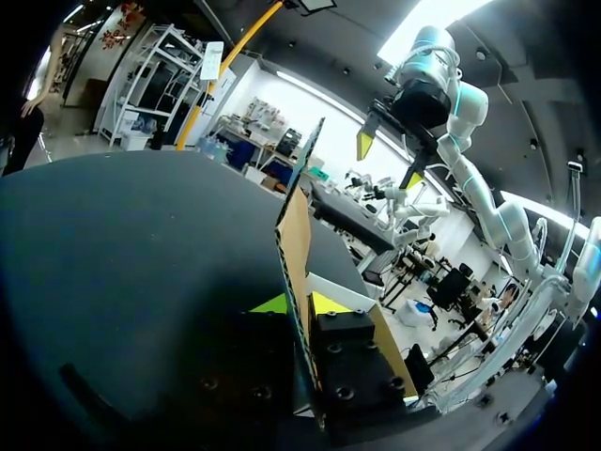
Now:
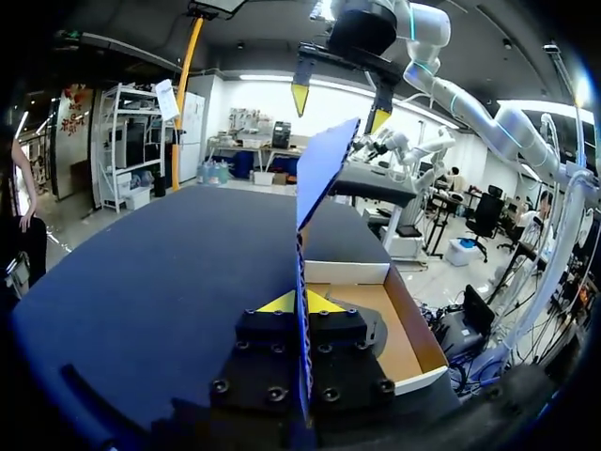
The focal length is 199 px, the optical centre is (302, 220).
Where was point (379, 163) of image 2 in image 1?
[367, 206]
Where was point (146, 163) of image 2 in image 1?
[157, 111]
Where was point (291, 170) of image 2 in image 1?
[283, 179]
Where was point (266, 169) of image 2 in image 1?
[260, 168]
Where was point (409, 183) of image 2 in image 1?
[390, 235]
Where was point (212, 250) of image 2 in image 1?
[211, 226]
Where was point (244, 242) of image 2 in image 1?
[244, 232]
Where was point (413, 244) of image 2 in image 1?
[373, 291]
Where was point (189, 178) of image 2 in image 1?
[189, 144]
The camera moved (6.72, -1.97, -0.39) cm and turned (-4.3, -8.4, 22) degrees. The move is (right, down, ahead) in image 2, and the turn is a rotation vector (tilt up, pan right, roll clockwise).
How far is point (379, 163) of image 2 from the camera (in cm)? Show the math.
Match in image 1: (367, 206)
Lens distortion: too large to triangulate
Depth by eye ≈ 400.4 cm
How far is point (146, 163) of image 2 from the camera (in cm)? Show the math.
Match in image 1: (157, 111)
Lens distortion: too large to triangulate
Depth by eye ≈ 239.4 cm
